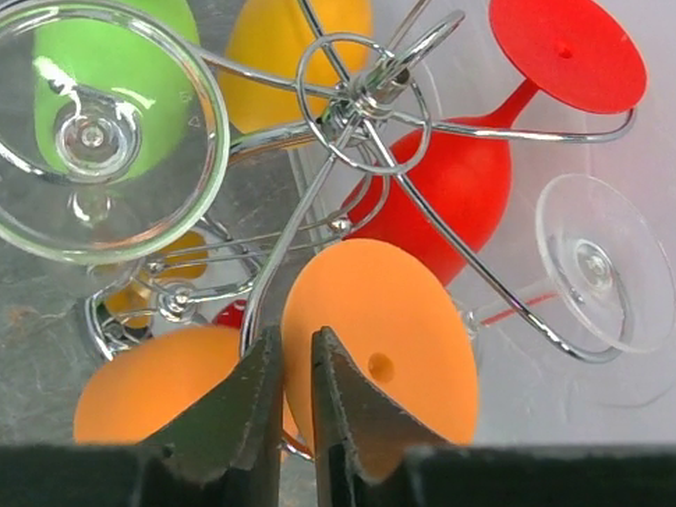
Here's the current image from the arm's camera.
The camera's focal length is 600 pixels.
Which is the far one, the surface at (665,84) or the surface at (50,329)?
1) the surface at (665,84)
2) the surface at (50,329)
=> 2)
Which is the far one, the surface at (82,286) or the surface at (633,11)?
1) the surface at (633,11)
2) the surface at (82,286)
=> 2)
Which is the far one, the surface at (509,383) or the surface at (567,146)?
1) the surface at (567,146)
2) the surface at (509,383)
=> 2)
